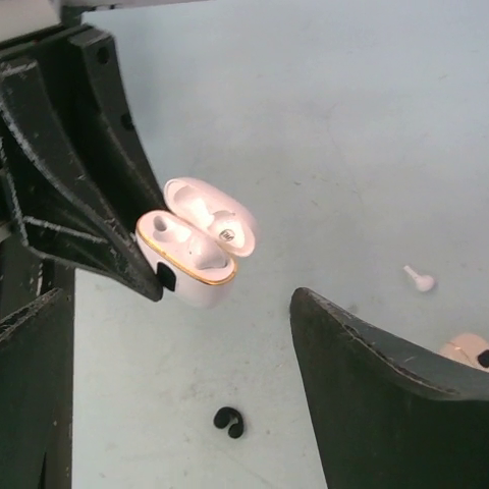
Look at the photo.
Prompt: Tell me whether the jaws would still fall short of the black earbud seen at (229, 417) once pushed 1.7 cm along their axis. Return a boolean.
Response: true

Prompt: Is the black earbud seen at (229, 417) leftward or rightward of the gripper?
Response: right

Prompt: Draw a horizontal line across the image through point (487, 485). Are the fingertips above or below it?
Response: above

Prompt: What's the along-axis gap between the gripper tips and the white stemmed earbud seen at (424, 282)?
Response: approx. 156 mm

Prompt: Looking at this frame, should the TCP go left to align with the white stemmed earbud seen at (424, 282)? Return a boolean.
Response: false

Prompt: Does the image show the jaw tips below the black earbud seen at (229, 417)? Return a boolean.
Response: false

